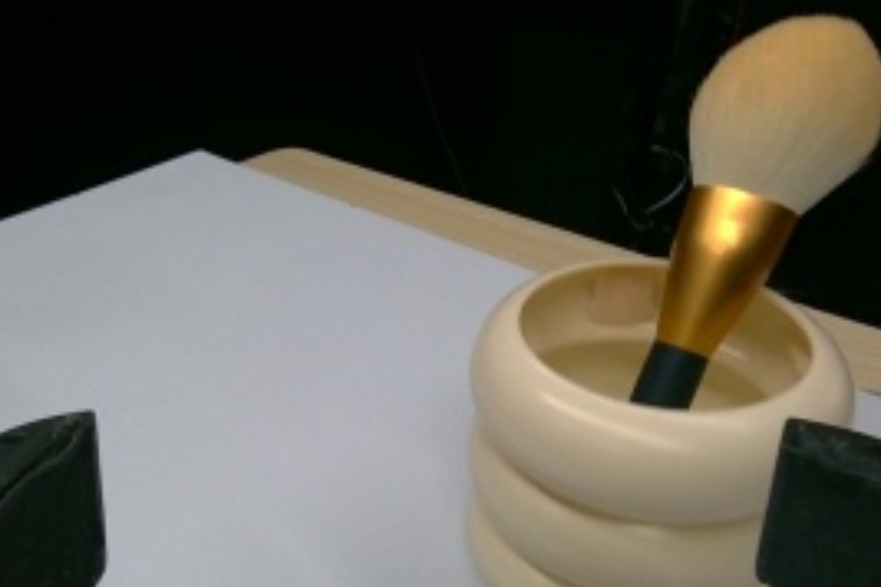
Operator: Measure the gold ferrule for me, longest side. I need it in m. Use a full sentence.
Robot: Along its longest axis, the gold ferrule measures 0.046 metres.
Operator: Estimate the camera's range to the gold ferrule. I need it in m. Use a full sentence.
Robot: The gold ferrule is at a depth of 0.199 metres.
